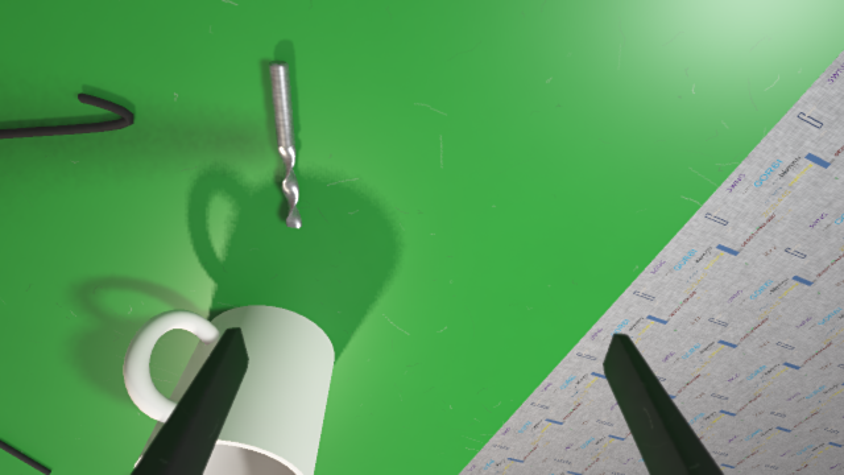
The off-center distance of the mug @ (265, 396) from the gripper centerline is 3.1 inches left.
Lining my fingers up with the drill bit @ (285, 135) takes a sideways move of 2.4 inches left.
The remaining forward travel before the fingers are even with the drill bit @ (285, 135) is 4.6 inches.
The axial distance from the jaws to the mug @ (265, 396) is 2.8 inches.
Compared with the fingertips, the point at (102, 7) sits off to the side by 5.0 inches left.
